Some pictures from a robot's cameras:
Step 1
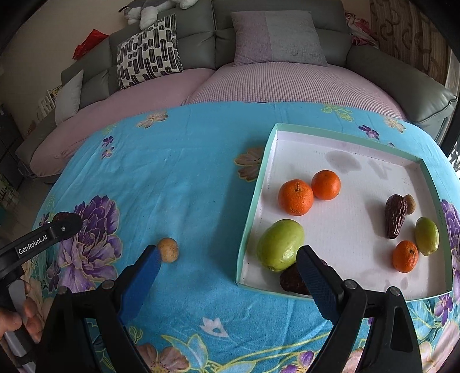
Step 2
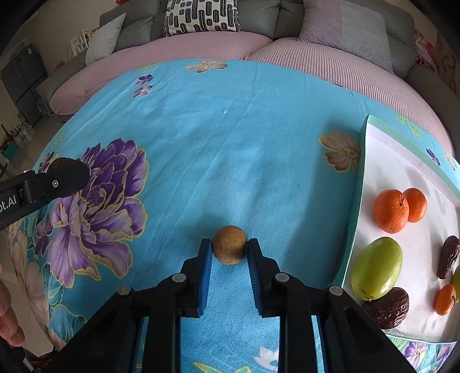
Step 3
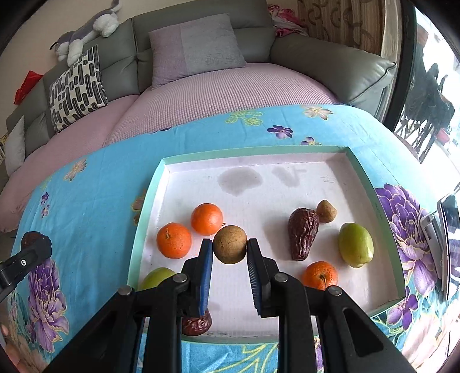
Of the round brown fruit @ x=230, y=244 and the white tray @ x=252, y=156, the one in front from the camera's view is the round brown fruit.
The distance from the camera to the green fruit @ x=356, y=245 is 138 millimeters.
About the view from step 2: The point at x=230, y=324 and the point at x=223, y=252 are 54 millimeters apart.
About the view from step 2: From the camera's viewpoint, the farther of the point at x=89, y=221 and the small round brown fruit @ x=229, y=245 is the point at x=89, y=221.
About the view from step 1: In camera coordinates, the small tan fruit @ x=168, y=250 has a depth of 168 millimeters.
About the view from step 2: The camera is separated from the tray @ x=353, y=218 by 111 millimeters.
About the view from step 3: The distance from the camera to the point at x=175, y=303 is 58 millimeters.
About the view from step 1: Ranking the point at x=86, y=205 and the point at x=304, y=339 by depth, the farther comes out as the point at x=86, y=205.
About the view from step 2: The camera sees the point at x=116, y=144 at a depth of 200 millimeters.
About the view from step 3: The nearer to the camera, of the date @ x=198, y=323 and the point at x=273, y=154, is the date @ x=198, y=323.
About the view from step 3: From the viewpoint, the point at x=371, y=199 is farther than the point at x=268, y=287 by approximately 115 millimeters.
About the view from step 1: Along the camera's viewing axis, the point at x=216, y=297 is 148 millimeters out.
